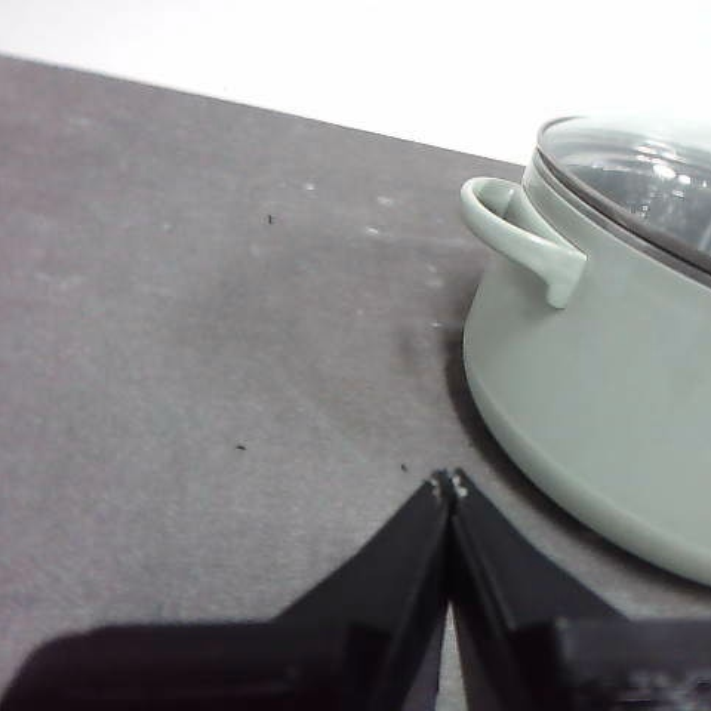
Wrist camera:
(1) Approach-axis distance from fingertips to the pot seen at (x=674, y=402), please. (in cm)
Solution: About 10.8 cm.
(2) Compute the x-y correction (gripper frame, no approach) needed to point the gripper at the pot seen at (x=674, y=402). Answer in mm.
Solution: Right by 82 mm / down by 29 mm.
